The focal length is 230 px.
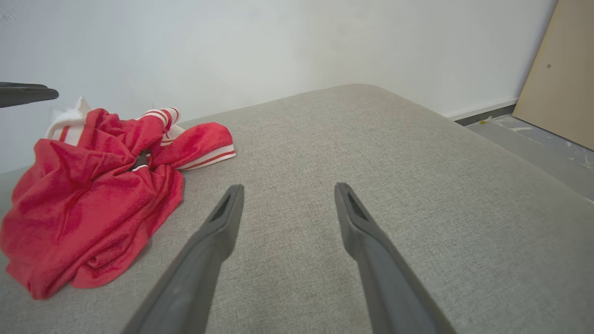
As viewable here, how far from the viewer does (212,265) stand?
75 mm

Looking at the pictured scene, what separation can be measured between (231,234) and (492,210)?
213 mm

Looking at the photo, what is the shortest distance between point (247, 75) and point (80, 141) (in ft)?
1.519

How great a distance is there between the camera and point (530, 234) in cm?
16.5

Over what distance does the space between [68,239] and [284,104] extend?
0.354 meters

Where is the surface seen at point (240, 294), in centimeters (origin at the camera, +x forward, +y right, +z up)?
(16.3, -4.2, -7.9)

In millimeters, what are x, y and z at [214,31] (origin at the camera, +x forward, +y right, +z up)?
(514, -194, 356)

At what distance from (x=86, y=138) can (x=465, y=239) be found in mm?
330

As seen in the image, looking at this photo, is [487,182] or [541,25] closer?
[487,182]

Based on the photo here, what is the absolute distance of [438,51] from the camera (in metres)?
0.666

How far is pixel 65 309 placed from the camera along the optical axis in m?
0.165

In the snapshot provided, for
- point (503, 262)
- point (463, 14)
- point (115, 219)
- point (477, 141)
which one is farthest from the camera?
point (463, 14)

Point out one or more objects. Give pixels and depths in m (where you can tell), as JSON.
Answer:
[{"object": "white wall", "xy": [278, 47], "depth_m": 0.563}, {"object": "tan board", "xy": [557, 83]}]

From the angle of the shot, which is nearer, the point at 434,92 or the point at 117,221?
the point at 117,221

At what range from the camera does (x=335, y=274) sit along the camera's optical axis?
16.4 centimetres

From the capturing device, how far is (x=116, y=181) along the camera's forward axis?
7.56 inches

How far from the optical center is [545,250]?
155 millimetres

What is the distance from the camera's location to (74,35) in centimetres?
44.8
